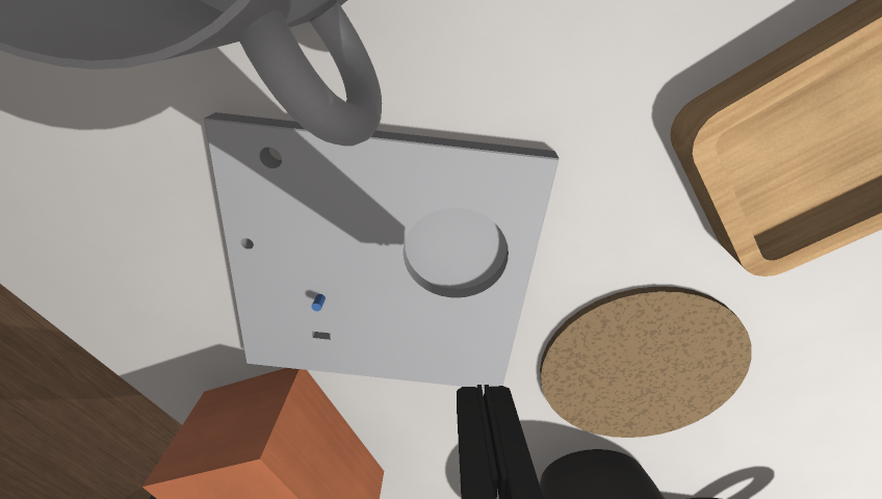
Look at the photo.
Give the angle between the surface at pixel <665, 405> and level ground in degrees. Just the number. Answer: 0
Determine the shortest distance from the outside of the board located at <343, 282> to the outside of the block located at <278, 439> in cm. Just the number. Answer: 0.5
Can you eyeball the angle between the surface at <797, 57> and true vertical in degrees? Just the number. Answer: 0
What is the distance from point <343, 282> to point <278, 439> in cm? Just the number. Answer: 7.6
